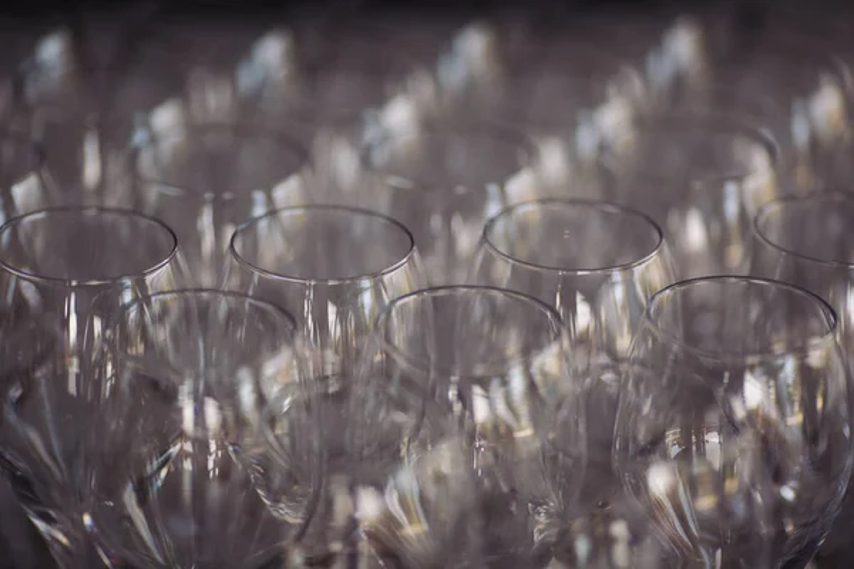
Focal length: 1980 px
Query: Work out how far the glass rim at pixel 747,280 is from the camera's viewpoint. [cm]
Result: 71.1
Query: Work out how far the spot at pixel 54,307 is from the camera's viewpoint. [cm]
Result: 66.6
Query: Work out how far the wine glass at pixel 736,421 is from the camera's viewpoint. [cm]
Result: 64.3
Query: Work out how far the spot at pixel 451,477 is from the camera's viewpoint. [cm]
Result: 62.9
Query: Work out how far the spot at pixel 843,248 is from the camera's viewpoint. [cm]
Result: 85.6
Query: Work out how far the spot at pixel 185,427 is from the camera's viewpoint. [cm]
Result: 62.2
